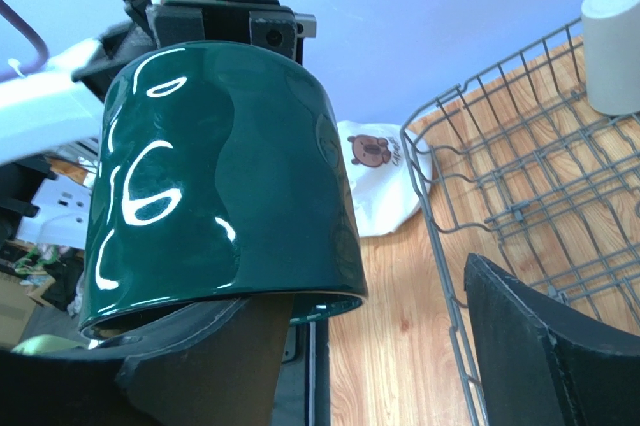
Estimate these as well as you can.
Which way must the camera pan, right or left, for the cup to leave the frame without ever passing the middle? Left.
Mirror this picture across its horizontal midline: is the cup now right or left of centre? Right.
